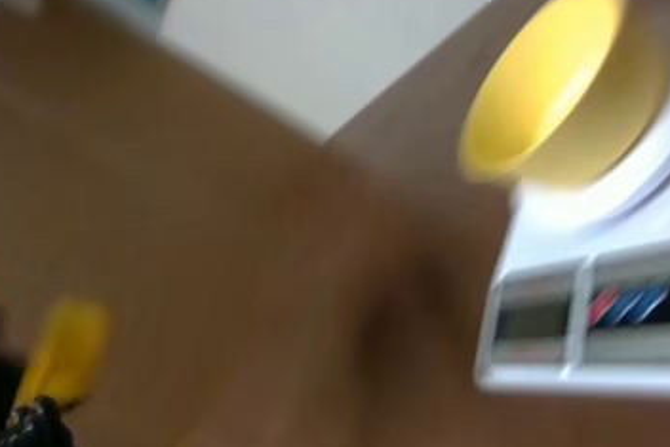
Q1. Is the scale at column 617, row 297 closer to the image's left edge than to its right edge?
A1. no

Q2. To tow the scale at column 617, row 297 closer to the centre of the photo, which side of it should the rope be tied to, right or left?
A2. left

